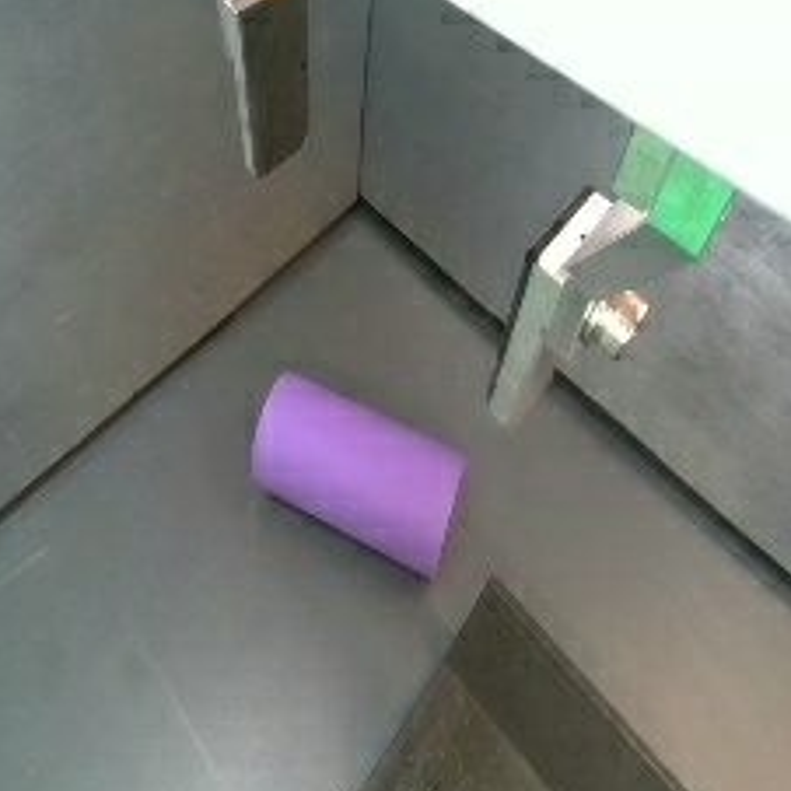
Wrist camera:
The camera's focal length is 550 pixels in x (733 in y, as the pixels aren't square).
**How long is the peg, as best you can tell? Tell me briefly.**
0.098 m, roughly.

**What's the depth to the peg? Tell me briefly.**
0.264 m.

